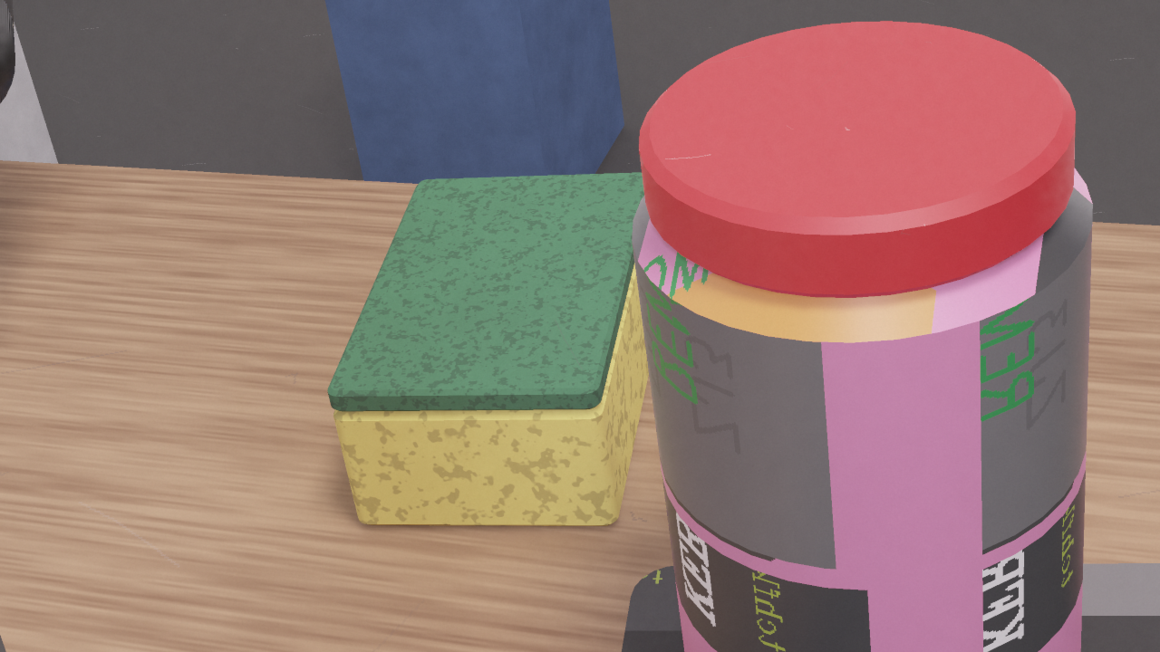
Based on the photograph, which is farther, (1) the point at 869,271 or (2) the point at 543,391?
(2) the point at 543,391

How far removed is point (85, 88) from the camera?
2.614m

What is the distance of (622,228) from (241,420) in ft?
0.371

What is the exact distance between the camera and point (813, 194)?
305 mm

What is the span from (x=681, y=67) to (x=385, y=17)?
0.532m

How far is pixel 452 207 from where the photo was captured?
1.646 feet

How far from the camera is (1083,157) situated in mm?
2137

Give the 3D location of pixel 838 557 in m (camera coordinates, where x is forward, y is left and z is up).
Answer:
(0.330, -0.044, -0.040)

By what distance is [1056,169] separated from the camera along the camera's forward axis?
30.8 cm

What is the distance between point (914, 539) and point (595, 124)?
6.289ft

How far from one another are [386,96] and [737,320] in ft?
5.925

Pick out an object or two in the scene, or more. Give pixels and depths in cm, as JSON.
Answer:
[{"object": "sponge", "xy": [498, 357], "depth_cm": 44.2}]

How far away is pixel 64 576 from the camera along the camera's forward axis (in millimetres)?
460

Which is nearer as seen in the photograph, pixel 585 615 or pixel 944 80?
pixel 944 80

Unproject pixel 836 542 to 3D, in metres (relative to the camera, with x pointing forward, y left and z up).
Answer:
(0.328, -0.044, -0.037)

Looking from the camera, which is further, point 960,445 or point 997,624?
point 997,624

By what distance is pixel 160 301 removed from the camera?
0.560 metres

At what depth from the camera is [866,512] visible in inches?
12.74
